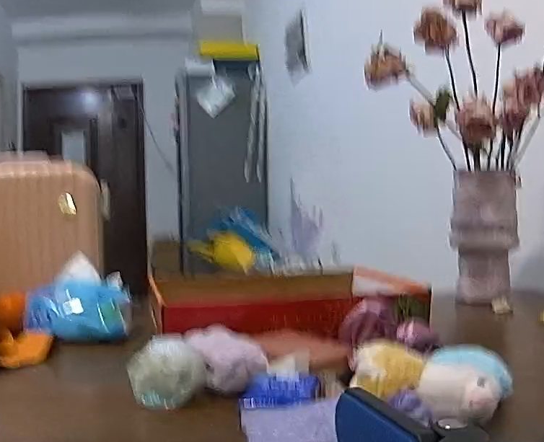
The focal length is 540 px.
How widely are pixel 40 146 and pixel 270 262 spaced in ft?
10.384

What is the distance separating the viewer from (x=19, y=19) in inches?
170.30

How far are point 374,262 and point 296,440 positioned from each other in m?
1.679

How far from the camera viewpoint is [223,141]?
11.195 feet

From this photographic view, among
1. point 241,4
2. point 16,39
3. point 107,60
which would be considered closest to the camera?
point 241,4

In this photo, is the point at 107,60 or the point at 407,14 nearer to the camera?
the point at 407,14

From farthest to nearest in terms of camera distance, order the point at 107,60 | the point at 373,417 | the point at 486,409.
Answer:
the point at 107,60, the point at 486,409, the point at 373,417

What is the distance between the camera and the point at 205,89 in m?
3.377

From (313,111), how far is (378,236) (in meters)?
0.886

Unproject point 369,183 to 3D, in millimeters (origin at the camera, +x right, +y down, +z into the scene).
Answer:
(365, -140, 1984)

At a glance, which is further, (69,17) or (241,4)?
(69,17)

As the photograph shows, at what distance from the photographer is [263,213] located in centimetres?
348.1

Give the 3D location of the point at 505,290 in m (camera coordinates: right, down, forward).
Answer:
(0.436, 0.119, 0.925)

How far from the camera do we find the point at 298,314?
58.4cm

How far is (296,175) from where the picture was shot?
2.866 m

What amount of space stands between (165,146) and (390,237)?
353.5 centimetres

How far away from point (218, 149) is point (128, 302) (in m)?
2.794

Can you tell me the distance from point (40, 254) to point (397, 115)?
130.9 centimetres

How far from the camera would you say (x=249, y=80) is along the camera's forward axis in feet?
11.298

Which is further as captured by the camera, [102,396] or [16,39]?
[16,39]

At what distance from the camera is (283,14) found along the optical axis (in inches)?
114.32

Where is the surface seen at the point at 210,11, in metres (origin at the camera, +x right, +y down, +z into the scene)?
(-0.429, -1.640, 3.988)

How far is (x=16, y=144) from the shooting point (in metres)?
4.538
